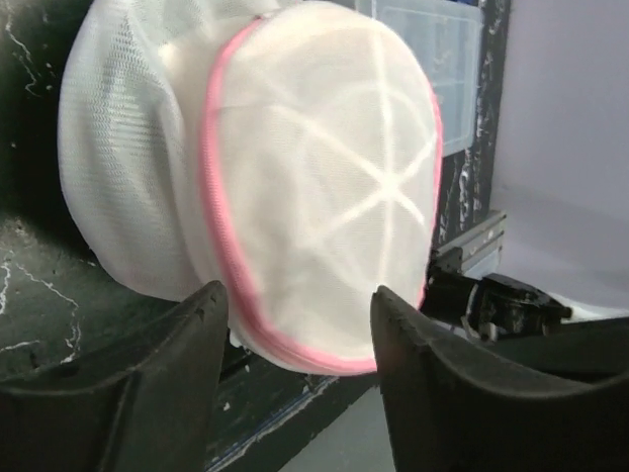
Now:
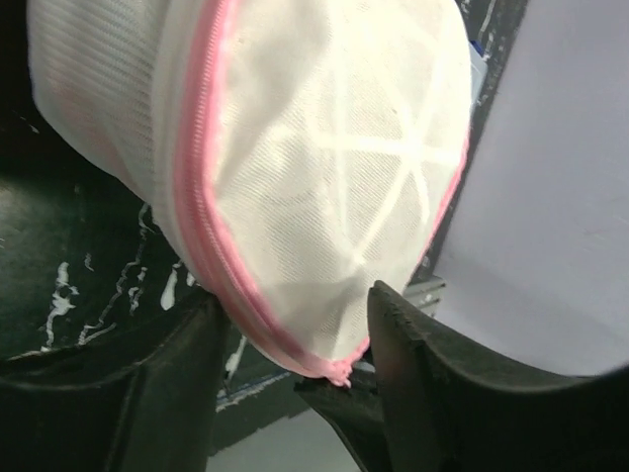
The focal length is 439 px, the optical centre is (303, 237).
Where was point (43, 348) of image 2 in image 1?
hidden
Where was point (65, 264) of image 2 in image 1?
hidden
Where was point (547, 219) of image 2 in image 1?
[597, 126]
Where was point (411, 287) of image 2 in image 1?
[467, 233]
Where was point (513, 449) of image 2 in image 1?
on the gripper
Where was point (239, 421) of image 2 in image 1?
[329, 405]
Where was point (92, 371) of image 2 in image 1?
on the gripper
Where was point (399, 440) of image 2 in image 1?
on the gripper
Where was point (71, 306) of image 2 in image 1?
hidden
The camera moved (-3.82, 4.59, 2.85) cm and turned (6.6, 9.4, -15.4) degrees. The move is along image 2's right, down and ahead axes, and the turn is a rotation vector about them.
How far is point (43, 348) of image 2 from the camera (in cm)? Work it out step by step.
In image 1: hidden, so can't triangulate
Estimated depth ≈ 20.4 cm
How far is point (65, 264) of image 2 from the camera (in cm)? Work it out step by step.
In image 1: hidden, so can't triangulate
Estimated depth ≈ 19.8 cm
